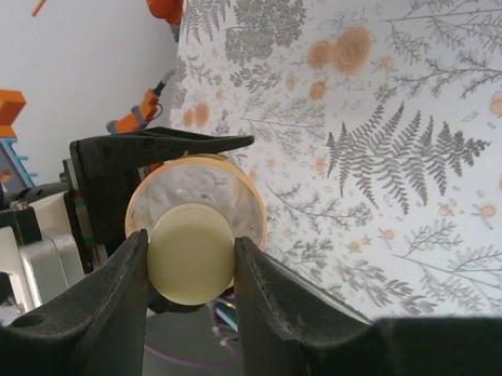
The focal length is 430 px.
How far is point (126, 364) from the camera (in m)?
0.10
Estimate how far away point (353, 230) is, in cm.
43.4
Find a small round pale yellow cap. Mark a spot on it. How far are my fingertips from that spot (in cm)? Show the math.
Where the fingertips would meet: at (192, 242), depth ≈ 14.9 cm
Small round pale yellow cap: at (192, 240), depth ≈ 14.2 cm
Ahead = object depth - fingertip depth = 14.2 - 14.9 = -0.7 cm
Right of the fingertips ≈ 0.0 cm
Down from the fingertips ≈ -0.1 cm
Distance = √(ahead² + right² + down²) = √((-0.7)² + 0.0² + (-0.1)²) = 0.7 cm
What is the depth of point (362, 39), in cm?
41.8
